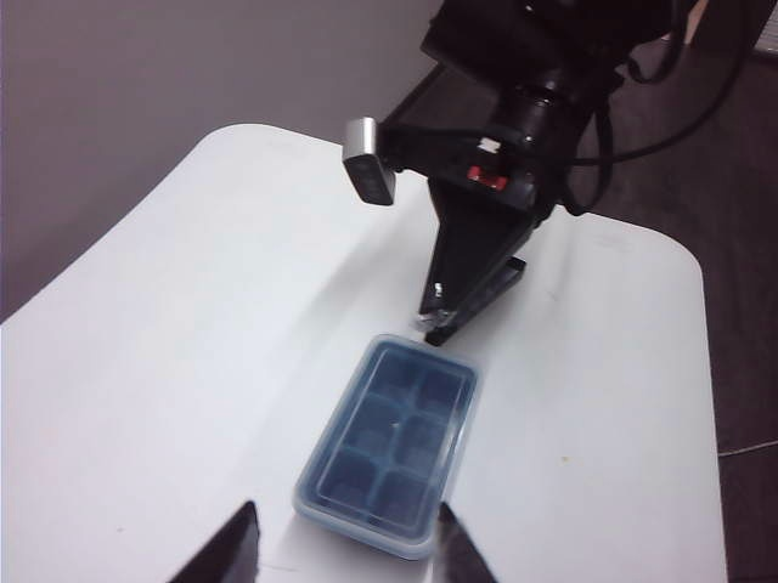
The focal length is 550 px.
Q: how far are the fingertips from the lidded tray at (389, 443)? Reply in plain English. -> roughly 19.3cm
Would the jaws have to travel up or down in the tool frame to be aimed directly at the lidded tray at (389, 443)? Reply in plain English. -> Go down.
